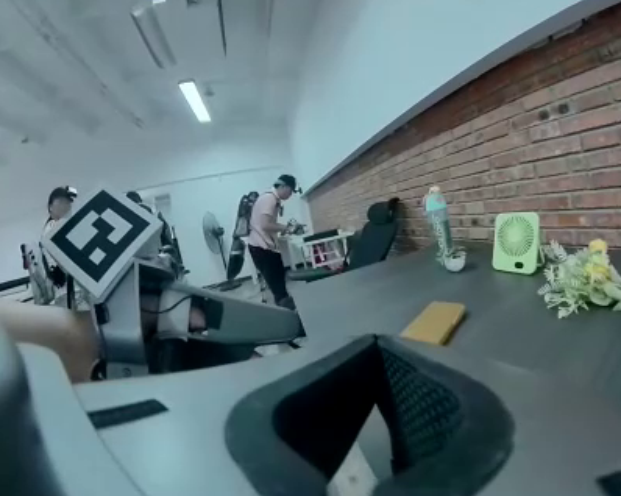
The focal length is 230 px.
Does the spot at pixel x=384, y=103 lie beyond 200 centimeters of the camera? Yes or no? no
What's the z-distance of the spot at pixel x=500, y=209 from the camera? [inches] 27.8 inches
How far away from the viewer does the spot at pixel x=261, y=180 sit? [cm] 460.2 centimeters
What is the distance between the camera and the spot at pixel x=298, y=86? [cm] 307.6 centimeters
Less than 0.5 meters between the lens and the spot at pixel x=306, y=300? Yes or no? no
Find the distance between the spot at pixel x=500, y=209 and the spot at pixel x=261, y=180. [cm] 441.2 centimeters
